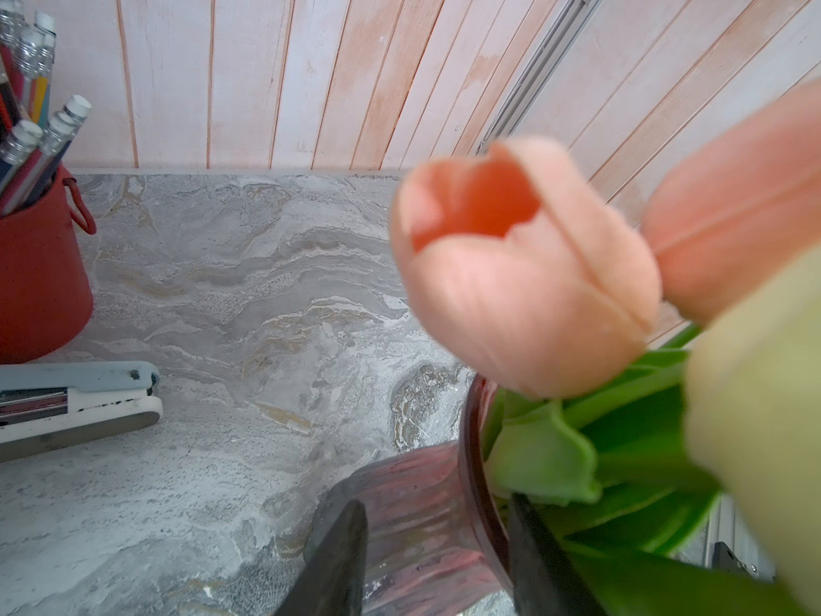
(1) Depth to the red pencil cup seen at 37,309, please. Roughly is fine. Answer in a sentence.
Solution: Relative to the camera, the red pencil cup seen at 37,309 sits at a depth of 0.21 meters.
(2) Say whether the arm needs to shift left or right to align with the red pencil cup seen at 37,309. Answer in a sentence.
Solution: From the hand's current position, the red pencil cup seen at 37,309 is to the left.
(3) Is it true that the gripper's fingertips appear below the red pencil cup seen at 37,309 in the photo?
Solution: Yes.
